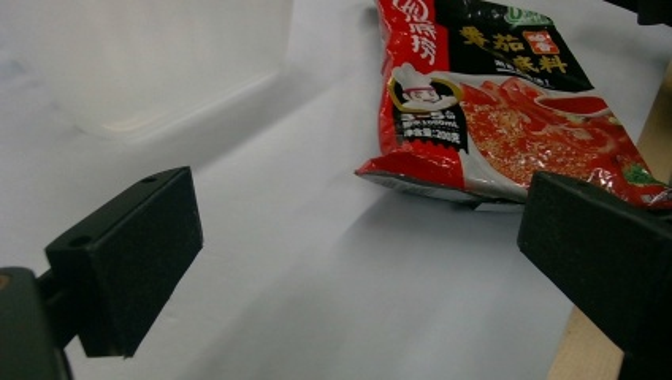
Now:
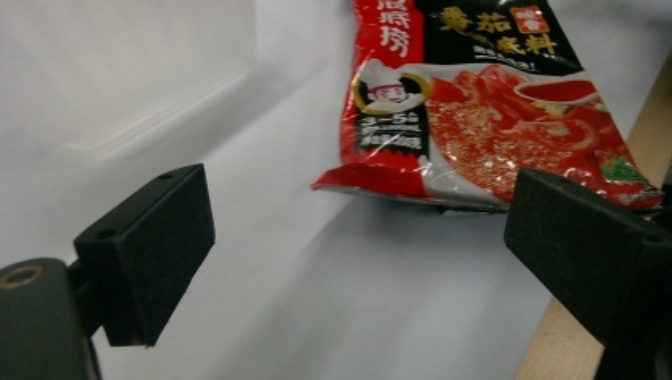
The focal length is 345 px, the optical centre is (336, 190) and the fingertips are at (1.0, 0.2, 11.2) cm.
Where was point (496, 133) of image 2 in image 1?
[527, 133]
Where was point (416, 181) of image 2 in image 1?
[456, 172]
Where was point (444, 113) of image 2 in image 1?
[479, 113]
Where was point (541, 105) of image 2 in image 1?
[561, 114]
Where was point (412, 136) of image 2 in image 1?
[451, 132]
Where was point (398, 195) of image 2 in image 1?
[440, 184]
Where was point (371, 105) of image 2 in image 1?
[406, 104]
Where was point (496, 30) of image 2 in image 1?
[511, 50]
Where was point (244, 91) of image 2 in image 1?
[274, 89]
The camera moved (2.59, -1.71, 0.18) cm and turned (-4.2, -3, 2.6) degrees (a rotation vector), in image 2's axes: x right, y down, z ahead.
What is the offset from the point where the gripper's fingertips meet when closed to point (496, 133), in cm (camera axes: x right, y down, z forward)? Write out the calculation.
Match in image 1: (527, 133)
Lens distortion: small
With the camera's turn undone = (527, 133) rotated by (4.2, 3, -2.6) degrees = (551, 95)
Disparity in x = 551 - 496 = 55 px
Pixels from centre = 551 - 336 = 215 px
Depth = (focal length * move right - pixels from centre * move ahead) / disparity = (345 * 2.59 - 215 * 0.18) / 55 = (893.55 - 38.7) / 55 = 854.85 / 55 = 15.5 cm
Right of the camera = (x - centre x) * depth / focal length = (496 - 336) * 15.5 / 345 = 7.2 cm
Down from the camera = (y - centre y) * depth / focal length = (133 - 190) * 15.5 / 345 = -2.6 cm
Offset = (right, down, depth) - fingertips = (7.2, -2.6, 15.5) - (1.0, 0.2, 11.2) = (6.2, -2.8, 4.3) cm
Between the fingers? no
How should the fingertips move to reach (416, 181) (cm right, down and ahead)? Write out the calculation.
Match in image 1: (456, 172)
Lens distortion: small
With the camera's turn undone = (456, 172) rotated by (4.2, 3, -2.6) degrees = (476, 140)
Disparity in x = 476 - 416 = 60 px
Pixels from centre = 476 - 336 = 140 px
Depth = (focal length * move right - pixels from centre * move ahead) / disparity = (345 * 2.59 - 140 * 0.18) / 60 = (893.55 - 25.2) / 60 = 868.35 / 60 = 14.5 cm
Right of the camera = (x - centre x) * depth / focal length = (416 - 336) * 14.5 / 345 = 3.4 cm
Down from the camera = (y - centre y) * depth / focal length = (181 - 190) * 14.5 / 345 = -0.4 cm
Offset = (right, down, depth) - fingertips = (3.4, -0.4, 14.5) - (1.0, 0.2, 11.2) = (2.4, -0.6, 3.3) cm
Between the fingers? no
